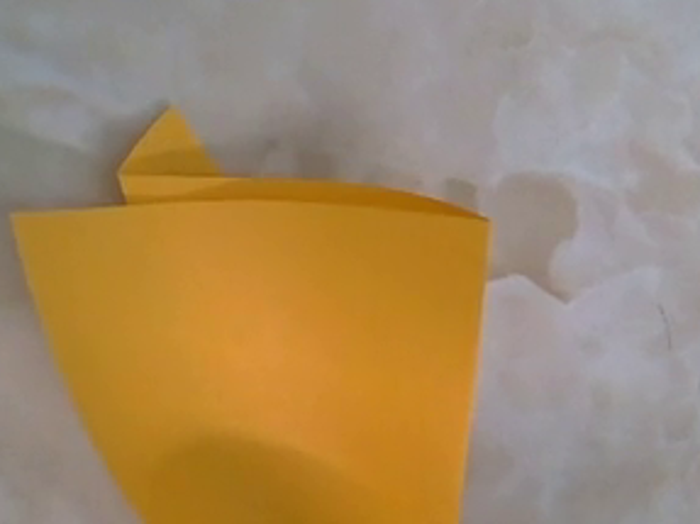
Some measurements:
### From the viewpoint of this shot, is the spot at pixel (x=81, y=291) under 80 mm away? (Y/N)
N.

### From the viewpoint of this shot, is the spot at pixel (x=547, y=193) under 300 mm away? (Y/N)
Y.

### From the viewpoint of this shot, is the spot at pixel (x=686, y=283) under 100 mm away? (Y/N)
N.

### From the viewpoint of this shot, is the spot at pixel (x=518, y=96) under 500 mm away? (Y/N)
Y.

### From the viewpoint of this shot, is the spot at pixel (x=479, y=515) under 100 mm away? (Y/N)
N.

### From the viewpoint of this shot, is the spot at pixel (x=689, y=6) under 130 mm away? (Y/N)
N.

